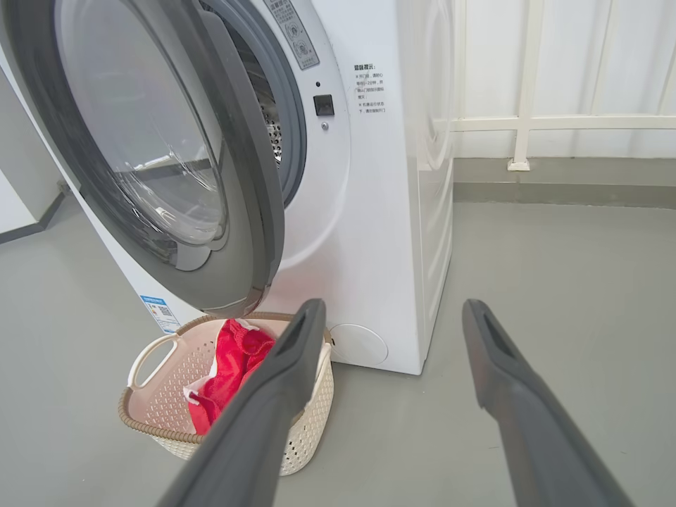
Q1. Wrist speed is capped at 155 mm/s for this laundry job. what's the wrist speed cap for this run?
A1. 155 mm/s

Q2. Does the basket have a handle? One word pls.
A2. Yes

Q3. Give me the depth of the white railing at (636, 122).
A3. ~95.7 cm

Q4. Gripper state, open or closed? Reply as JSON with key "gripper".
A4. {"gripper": "open"}

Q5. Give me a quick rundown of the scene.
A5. A white front-load washing machine stands on a grey floor with its round door swung open. A light-coloured basket with red fabric in it sits on the floor in front, below the door. A white railing runs along the wall in the background, and two grey gripper fingers reach in from the bottom.

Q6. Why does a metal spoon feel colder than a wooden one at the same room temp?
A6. Metal conducts heat away from your hand faster than wood does.

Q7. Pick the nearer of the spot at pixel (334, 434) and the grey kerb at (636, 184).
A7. the spot at pixel (334, 434)

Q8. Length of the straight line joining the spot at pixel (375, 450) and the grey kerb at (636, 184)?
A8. ~111.7 cm

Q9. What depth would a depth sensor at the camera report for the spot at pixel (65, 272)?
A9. ~133.9 cm

